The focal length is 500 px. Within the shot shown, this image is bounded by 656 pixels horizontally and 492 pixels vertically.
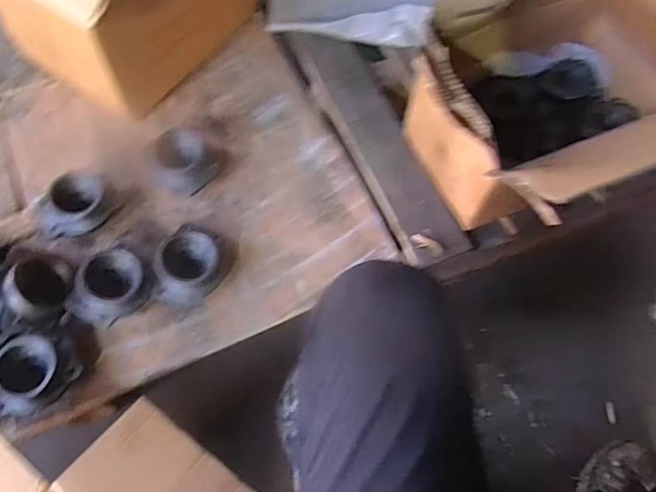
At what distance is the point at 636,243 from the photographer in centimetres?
89.8

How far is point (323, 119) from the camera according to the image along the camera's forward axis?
900 mm

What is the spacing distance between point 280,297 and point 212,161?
252mm

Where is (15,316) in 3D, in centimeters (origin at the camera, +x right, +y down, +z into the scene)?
(-42.9, 9.6, 66.1)

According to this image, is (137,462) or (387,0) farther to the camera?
(387,0)

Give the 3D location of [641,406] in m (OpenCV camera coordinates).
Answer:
(0.510, 0.263, 0.841)

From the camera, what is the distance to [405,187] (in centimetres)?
81.0

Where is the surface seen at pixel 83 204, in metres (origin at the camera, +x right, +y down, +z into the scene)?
(-0.390, -0.066, 0.784)

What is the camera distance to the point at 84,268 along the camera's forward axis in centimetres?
69.7

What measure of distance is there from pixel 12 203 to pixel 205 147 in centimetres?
33.5

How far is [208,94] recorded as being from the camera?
0.926 m

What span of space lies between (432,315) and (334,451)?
0.403 feet

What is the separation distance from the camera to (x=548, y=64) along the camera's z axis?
0.863m

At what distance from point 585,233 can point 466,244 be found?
20.9 cm

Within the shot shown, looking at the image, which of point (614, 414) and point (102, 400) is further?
point (614, 414)

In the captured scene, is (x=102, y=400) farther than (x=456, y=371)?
Yes

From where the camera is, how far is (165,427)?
60.5cm

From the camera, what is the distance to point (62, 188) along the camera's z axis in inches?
30.38

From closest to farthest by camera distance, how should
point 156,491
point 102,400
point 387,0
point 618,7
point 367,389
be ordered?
point 367,389
point 156,491
point 102,400
point 618,7
point 387,0

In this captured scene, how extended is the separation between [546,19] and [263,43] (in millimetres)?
484

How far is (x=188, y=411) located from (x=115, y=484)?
0.262m

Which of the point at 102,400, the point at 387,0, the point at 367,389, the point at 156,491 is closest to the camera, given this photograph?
the point at 367,389

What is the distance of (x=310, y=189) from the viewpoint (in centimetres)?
85.2
